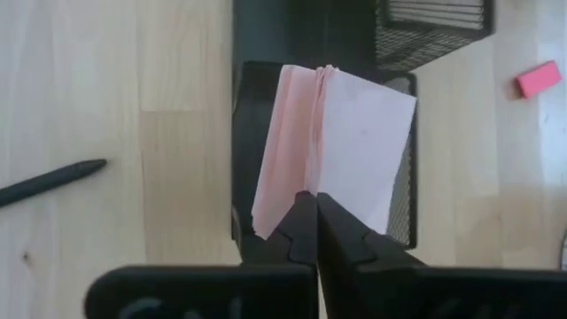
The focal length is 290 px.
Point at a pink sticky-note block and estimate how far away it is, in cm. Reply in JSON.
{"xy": [536, 80], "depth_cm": 24.8}
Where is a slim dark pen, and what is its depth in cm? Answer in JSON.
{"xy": [77, 171], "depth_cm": 16.5}
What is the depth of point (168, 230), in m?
0.183
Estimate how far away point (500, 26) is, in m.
0.245
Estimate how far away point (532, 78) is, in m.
0.246
